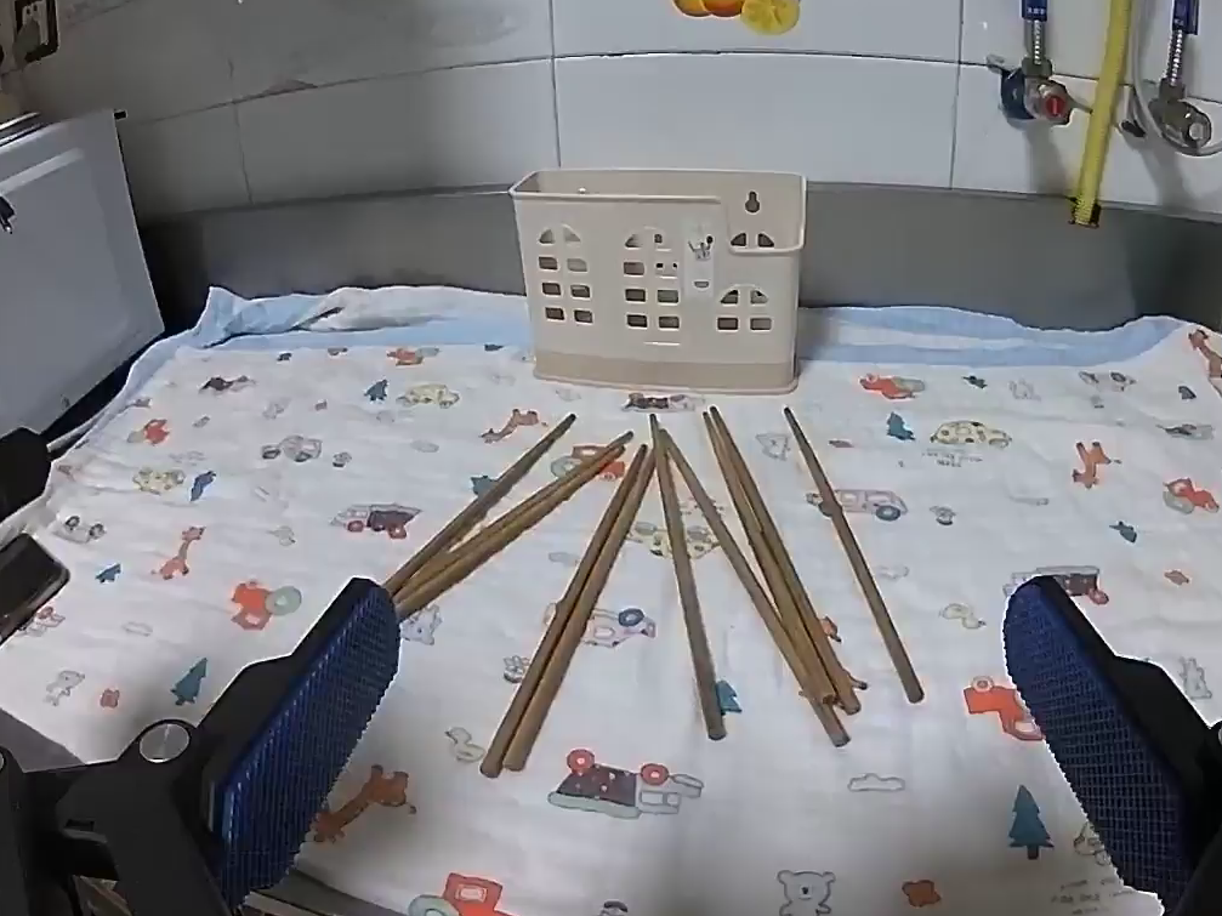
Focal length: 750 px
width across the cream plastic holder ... 7.4 inches
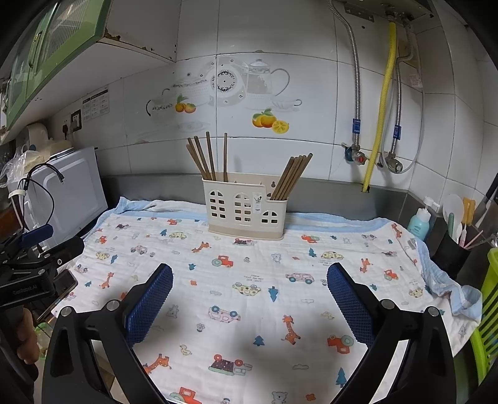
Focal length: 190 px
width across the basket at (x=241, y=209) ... 7.4 inches
